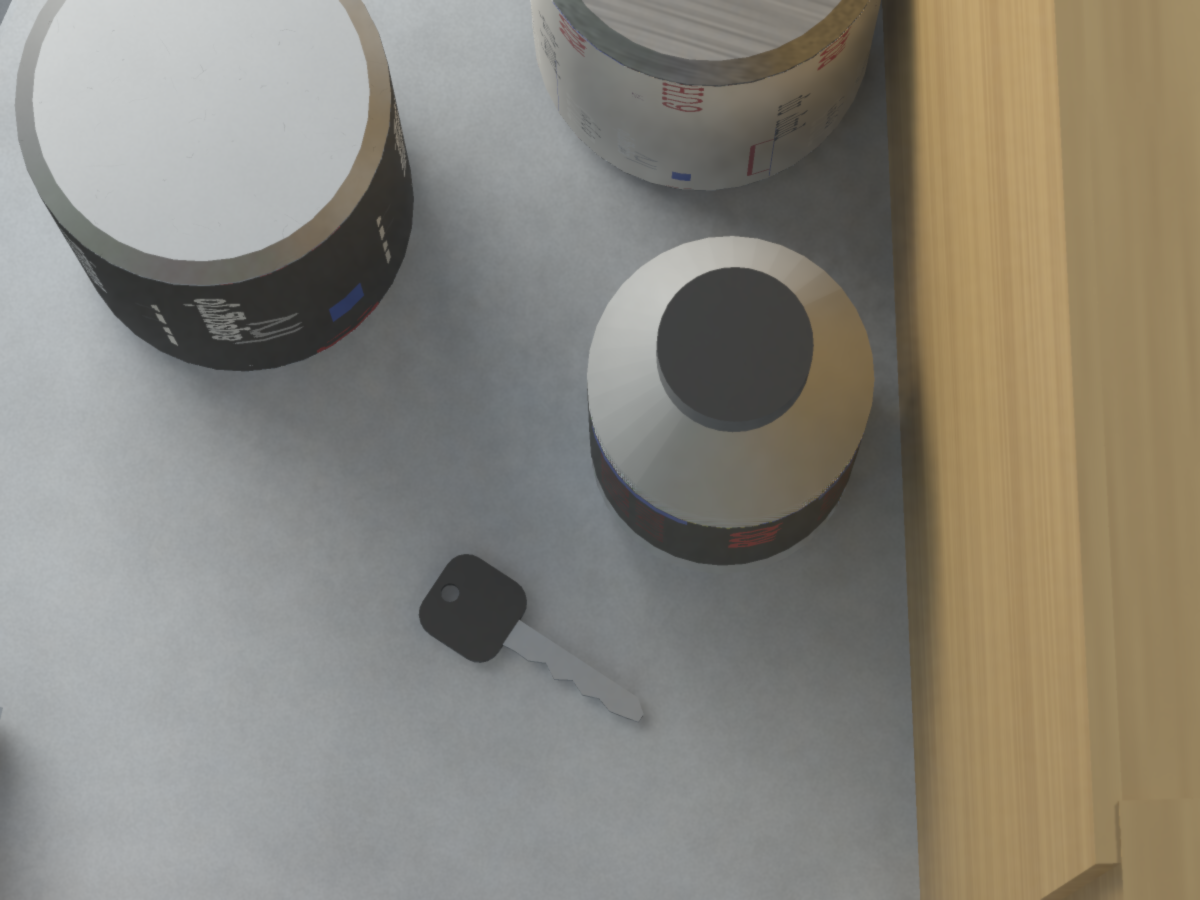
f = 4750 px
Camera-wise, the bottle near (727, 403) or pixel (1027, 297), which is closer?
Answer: pixel (1027, 297)
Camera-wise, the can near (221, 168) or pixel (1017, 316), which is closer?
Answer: pixel (1017, 316)
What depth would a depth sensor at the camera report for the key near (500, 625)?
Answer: roughly 40.2 in
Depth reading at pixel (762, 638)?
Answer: roughly 40.3 in
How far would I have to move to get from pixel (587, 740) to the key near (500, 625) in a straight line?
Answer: roughly 1.2 in
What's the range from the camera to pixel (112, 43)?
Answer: roughly 36.7 in
